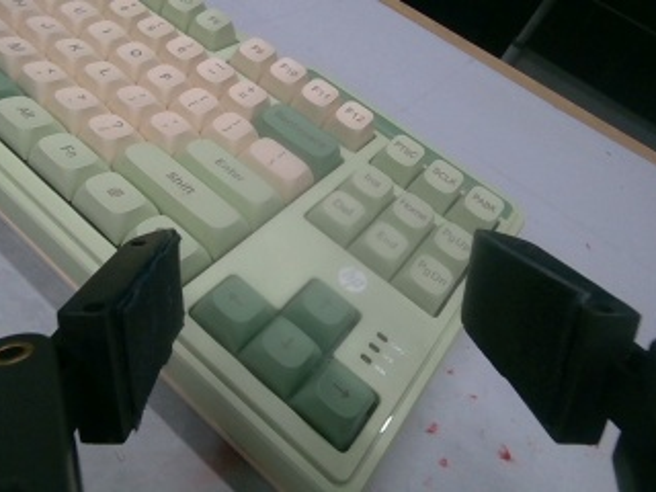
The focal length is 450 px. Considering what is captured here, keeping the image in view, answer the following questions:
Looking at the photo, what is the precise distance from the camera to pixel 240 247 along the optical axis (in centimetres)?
14.5

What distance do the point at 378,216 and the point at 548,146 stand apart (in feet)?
0.723

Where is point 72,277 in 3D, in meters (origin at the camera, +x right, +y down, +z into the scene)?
(-0.080, 0.010, 0.132)

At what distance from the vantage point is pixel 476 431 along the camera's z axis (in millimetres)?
161

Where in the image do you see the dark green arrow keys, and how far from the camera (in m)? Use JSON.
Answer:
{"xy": [281, 343], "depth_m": 0.122}

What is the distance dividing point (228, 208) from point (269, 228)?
0.053 ft

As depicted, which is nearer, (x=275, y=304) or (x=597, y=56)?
(x=275, y=304)

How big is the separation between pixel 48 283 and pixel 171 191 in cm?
5.0

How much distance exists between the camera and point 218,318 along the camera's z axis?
12.3 cm

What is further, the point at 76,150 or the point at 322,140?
the point at 322,140

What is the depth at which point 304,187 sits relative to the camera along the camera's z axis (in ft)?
0.556

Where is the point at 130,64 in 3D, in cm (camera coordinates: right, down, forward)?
(-8.2, -7.5, 17.7)

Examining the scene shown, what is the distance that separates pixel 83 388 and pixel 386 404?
0.284 ft

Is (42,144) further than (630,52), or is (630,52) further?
(630,52)

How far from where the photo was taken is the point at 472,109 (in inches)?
13.01

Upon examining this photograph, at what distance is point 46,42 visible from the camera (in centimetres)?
17.1

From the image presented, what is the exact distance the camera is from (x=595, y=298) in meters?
0.074

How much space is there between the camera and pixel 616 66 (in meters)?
1.398
